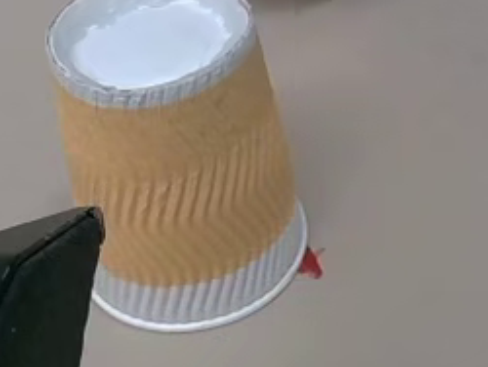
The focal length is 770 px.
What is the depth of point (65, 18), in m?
0.195
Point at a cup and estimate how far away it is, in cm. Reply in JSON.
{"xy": [170, 123], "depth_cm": 18.2}
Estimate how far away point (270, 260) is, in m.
0.226
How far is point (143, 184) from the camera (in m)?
0.190
